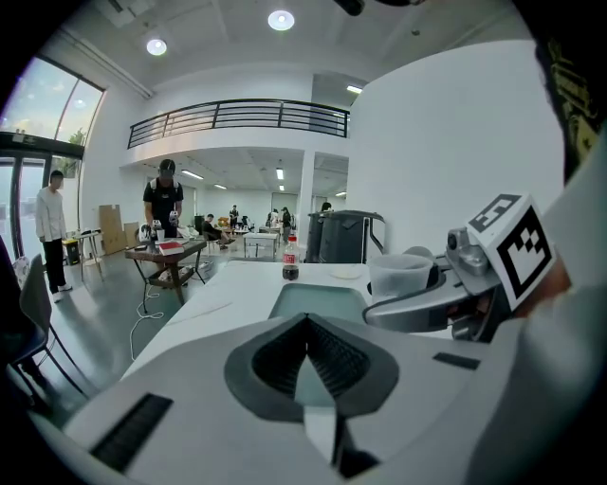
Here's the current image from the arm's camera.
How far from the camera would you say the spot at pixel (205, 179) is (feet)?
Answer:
14.4
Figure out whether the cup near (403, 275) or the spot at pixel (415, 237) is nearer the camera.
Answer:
cup near (403, 275)
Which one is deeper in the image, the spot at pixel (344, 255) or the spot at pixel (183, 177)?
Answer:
spot at pixel (183, 177)
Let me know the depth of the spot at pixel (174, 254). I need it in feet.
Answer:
2.8
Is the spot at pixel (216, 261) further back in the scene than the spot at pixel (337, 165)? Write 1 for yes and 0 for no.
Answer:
0
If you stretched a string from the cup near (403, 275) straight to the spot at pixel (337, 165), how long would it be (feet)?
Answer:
12.8
